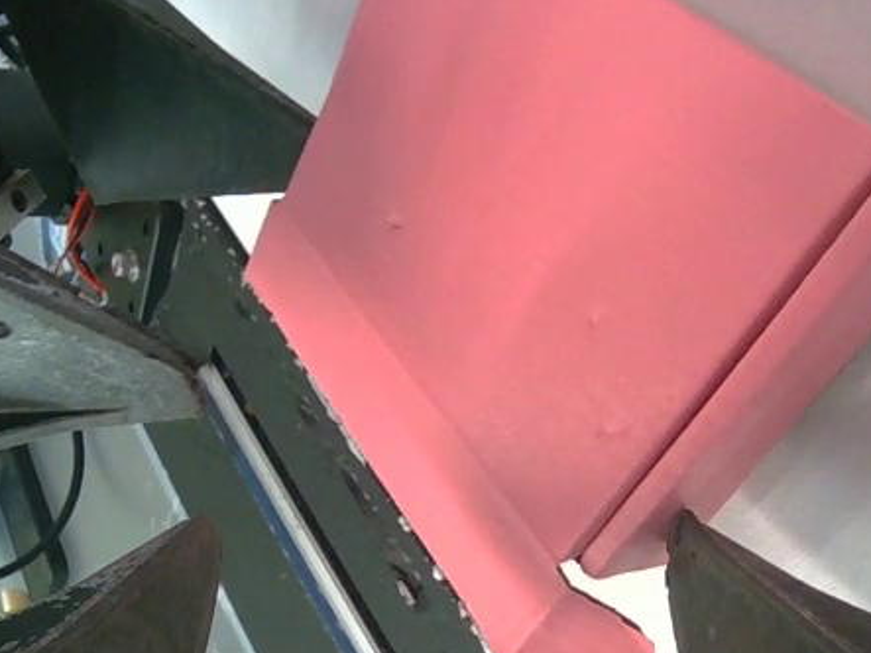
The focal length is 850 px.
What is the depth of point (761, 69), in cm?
12.0
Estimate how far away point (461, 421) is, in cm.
16.3
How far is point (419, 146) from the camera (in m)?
0.169
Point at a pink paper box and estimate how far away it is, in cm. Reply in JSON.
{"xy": [596, 242], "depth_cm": 13.9}
